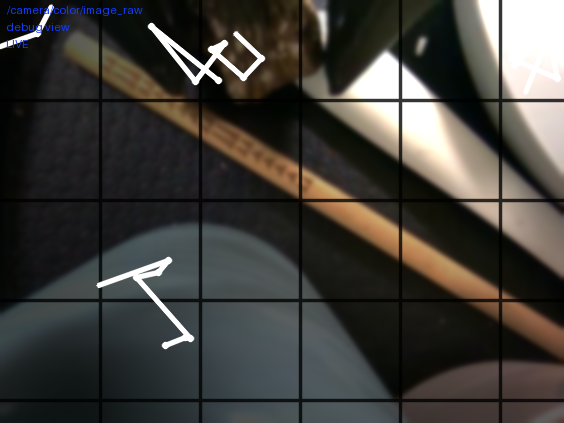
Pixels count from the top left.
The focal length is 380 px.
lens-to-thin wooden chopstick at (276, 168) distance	0.10 m
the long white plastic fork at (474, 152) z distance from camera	0.11 m
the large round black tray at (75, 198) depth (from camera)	0.10 m
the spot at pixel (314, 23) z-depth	0.09 m
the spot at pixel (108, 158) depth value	0.10 m
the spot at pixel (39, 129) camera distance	0.10 m
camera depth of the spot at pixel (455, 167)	0.11 m
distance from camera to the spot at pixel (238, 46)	0.09 m
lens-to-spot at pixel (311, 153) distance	0.11 m
